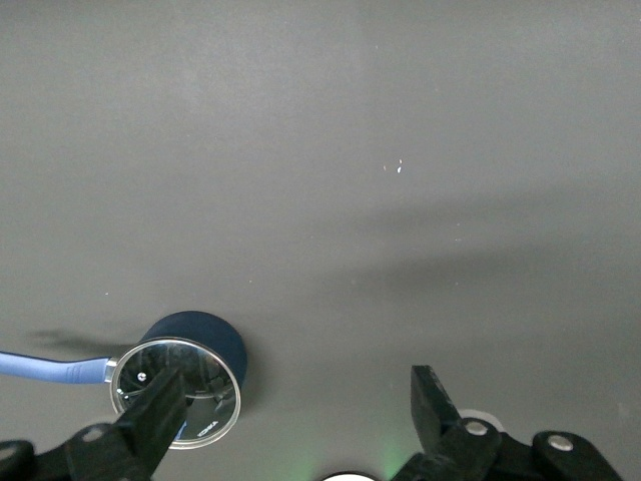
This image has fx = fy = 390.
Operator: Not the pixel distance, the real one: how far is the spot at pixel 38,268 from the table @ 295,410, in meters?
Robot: 0.435m
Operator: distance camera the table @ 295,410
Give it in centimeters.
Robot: 61.9cm
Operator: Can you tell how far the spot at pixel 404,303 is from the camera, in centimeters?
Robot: 56.0cm
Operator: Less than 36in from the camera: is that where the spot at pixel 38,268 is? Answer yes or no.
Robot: yes
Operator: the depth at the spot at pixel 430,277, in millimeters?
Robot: 547mm
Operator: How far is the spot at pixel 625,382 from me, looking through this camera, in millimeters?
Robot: 598mm
